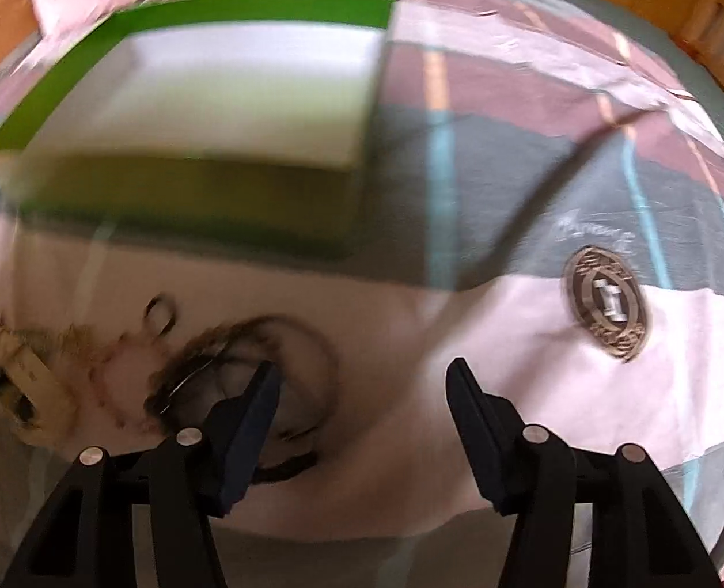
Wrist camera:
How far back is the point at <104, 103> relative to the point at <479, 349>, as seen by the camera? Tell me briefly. by 6.2 cm
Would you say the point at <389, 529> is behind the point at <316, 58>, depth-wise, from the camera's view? No.
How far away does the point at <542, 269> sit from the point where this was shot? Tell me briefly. Approximately 19.2 cm.
